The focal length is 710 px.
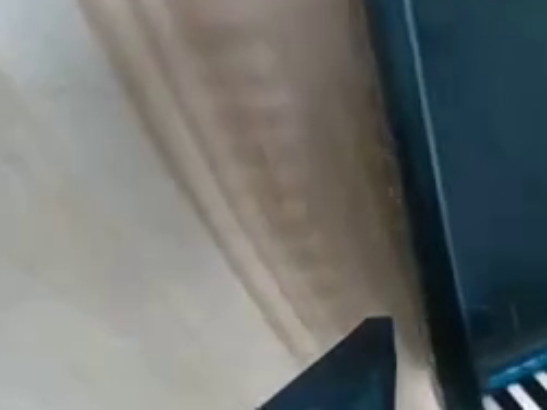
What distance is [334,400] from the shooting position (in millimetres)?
75

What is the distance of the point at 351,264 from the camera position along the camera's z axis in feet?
0.464

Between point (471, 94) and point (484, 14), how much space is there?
1.6cm

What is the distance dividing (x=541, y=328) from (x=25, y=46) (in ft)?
0.383

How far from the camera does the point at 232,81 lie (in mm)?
127

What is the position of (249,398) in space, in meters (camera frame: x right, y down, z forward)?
(-0.004, 0.038, 0.144)

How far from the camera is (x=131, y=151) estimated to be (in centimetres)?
12.7

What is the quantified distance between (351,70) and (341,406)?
74mm

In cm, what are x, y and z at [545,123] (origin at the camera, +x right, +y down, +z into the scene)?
(5.7, -1.7, 14.2)

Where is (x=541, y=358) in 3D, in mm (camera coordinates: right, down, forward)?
(61, 35, 154)

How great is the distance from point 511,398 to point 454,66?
72 millimetres

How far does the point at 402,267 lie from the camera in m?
0.144

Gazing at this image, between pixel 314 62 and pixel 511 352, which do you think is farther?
pixel 511 352

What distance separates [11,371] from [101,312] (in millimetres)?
17

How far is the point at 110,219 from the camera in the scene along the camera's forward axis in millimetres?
129

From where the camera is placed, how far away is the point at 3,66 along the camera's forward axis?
120 mm

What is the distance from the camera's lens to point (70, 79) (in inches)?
4.80

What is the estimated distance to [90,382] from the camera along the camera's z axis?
0.446 feet

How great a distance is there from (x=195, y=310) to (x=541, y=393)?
0.076 metres

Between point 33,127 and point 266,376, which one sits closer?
point 33,127

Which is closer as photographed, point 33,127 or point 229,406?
point 33,127
